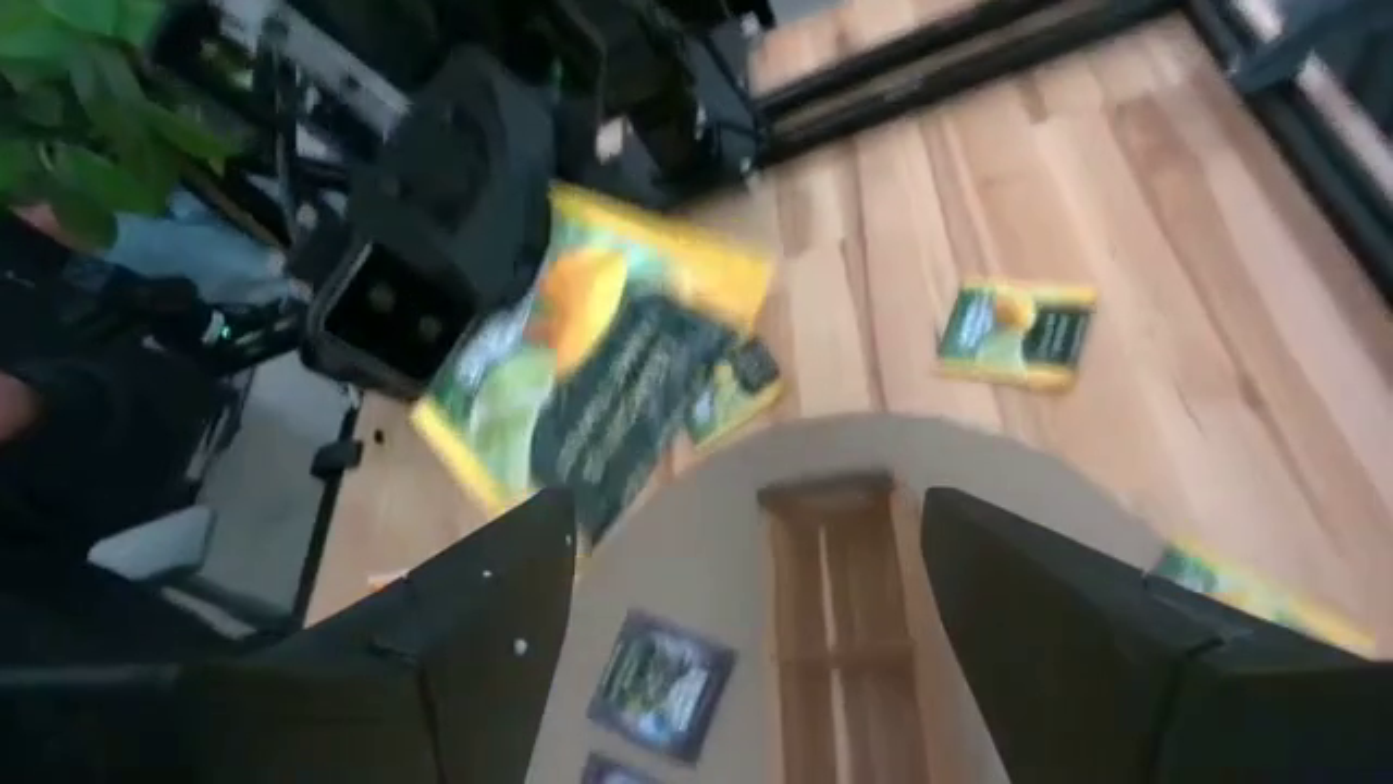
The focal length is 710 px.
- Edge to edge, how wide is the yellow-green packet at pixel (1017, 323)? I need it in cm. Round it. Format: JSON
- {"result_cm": 8}
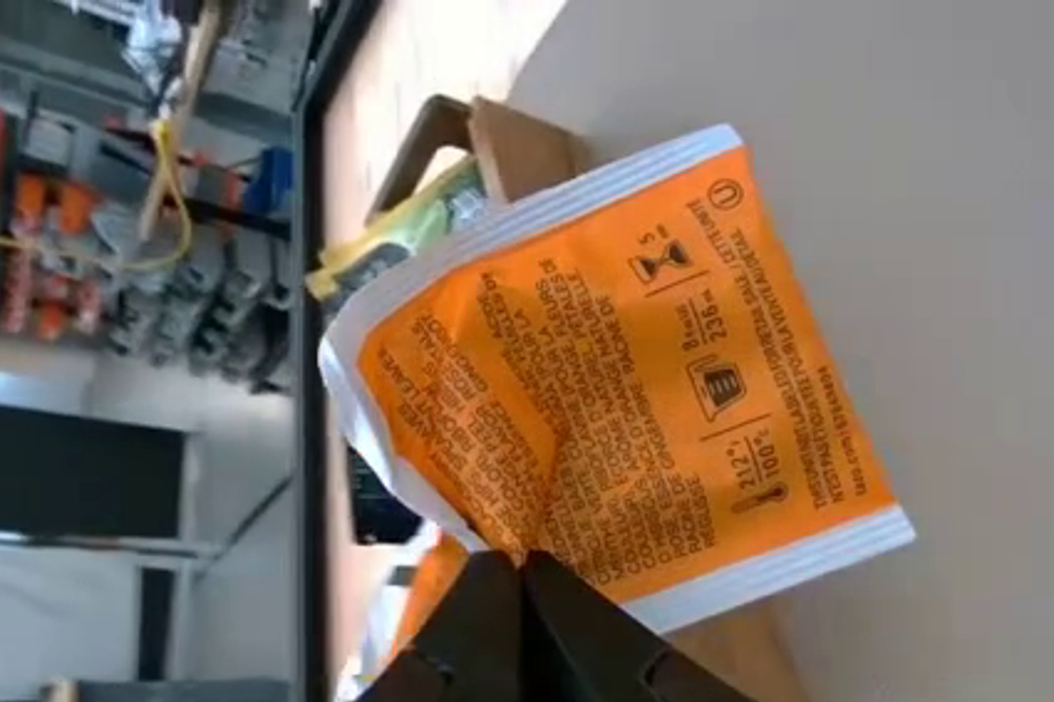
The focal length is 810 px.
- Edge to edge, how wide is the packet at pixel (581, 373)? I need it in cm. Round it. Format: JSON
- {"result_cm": 6}
